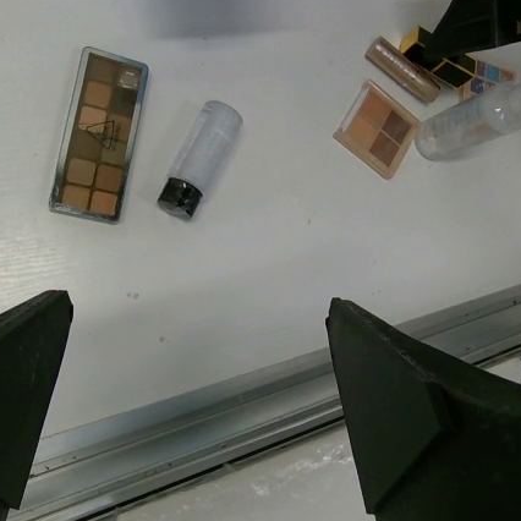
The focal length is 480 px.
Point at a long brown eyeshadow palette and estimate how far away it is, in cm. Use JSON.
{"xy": [97, 149], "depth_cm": 36.3}
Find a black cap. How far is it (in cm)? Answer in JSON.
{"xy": [181, 197], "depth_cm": 35.3}
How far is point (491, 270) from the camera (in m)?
0.478
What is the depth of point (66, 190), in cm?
35.2
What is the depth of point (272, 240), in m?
0.406
